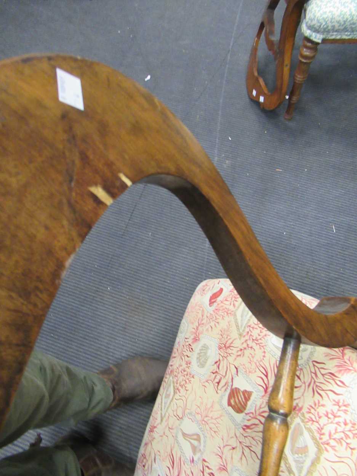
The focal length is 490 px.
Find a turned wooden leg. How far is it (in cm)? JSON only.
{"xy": [301, 72], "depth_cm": 139.7}
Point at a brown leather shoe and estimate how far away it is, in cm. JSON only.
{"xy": [135, 379], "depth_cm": 121.0}
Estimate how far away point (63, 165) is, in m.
0.503
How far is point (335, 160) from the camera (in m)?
1.493
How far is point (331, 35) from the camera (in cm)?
128.6
